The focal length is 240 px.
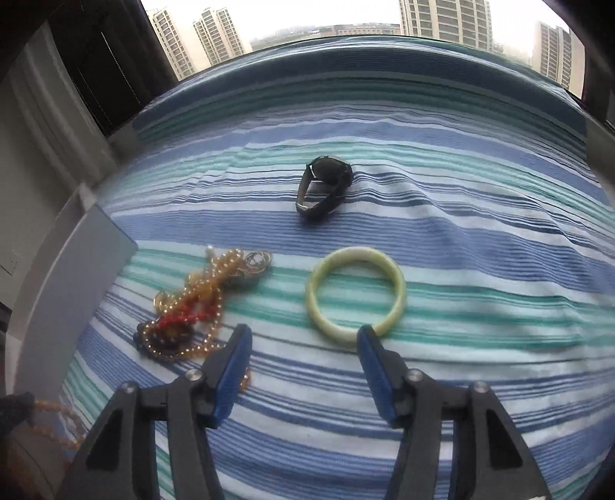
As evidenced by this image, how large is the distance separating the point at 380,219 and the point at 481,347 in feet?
0.50

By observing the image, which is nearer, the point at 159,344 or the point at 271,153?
the point at 159,344

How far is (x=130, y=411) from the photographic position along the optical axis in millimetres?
49

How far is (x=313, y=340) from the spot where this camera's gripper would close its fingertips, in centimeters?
5.3

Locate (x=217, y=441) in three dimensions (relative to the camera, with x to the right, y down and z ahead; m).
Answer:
(-0.072, 0.145, 0.144)

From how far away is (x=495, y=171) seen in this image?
0.733 feet

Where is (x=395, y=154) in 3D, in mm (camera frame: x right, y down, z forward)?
(119, -145, 271)

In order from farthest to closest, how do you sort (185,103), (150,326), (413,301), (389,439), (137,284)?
(185,103) → (137,284) → (150,326) → (413,301) → (389,439)

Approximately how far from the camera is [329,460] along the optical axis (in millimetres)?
124

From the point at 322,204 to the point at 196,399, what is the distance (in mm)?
200

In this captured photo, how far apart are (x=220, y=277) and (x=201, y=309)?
36mm

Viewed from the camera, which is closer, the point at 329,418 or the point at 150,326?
the point at 329,418

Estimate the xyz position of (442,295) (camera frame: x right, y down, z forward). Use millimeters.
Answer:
(114, 25, 169)

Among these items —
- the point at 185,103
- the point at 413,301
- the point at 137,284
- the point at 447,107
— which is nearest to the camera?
the point at 413,301

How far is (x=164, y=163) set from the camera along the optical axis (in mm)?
444

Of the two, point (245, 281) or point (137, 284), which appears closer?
point (245, 281)

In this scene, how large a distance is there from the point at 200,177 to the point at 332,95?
0.975 ft

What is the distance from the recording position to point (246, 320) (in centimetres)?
19.9

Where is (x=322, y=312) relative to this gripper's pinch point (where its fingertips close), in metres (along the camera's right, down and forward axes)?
(0.013, 0.002, 0.059)

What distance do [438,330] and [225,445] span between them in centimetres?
19.3

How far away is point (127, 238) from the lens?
0.862ft

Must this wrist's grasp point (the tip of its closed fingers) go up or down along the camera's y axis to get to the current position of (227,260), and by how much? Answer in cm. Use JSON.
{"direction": "up", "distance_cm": 4.0}

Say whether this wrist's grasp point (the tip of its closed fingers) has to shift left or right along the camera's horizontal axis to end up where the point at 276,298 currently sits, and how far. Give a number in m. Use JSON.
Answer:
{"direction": "left", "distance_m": 0.025}

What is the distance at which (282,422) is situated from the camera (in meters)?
0.15

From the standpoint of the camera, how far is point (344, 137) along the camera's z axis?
0.32m

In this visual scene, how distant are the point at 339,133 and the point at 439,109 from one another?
0.22 metres

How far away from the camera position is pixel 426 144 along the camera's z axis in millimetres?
274
